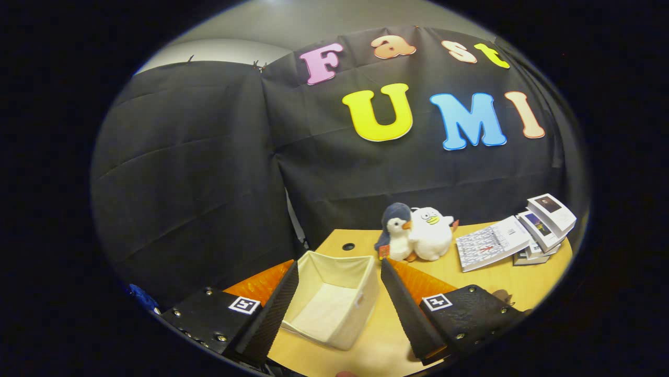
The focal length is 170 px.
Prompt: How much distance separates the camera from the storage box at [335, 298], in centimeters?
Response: Somewhere near 41.4 cm.

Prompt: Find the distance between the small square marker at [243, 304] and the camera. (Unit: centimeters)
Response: About 6.2 cm from the camera.

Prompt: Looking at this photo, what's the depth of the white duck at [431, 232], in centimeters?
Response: I'd estimate 44.6 cm.

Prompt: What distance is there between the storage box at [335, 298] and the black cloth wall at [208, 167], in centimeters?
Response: Looks like 76.1 cm.

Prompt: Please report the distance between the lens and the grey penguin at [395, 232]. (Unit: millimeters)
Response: It's about 470 mm away.

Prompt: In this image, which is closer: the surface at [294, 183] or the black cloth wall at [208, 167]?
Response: The black cloth wall at [208, 167], by the look of it.

